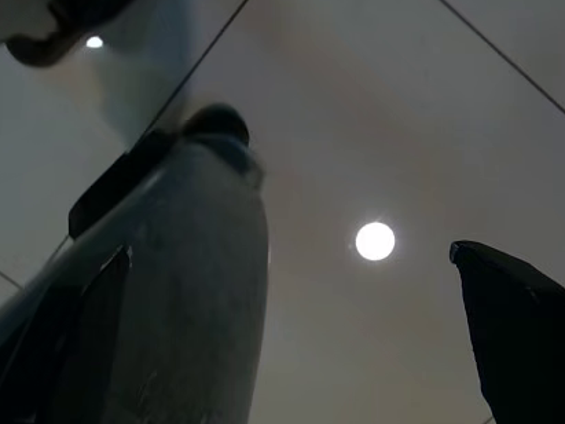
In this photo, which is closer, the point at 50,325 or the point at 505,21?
the point at 50,325

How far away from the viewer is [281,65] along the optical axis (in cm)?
61.8

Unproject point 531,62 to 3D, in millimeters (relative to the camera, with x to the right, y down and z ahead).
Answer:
(271, -164, 618)

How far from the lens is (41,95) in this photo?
24.48 inches

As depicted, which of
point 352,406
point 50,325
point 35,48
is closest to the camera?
point 50,325

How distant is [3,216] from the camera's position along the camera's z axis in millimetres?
660

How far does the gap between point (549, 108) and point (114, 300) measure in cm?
64.4

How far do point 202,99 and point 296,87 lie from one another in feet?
0.351

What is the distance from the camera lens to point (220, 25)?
603 mm

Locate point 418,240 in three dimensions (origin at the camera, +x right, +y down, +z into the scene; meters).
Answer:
(0.162, 0.033, 0.683)

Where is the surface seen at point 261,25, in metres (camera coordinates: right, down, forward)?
(-0.023, -0.206, 0.604)

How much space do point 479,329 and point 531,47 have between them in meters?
0.589

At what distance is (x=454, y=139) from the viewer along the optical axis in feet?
2.125

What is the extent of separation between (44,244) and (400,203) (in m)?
0.436

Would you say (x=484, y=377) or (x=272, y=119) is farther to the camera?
(x=272, y=119)

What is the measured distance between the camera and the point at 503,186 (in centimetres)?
67.0

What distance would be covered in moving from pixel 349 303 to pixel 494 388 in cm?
60.3

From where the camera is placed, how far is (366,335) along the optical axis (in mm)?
713

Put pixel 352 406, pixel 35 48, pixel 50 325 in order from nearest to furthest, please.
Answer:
pixel 50 325 → pixel 35 48 → pixel 352 406

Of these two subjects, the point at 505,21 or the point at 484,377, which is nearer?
the point at 484,377

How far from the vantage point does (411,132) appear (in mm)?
643

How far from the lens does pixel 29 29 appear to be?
1.475 feet

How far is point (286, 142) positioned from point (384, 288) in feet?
0.715
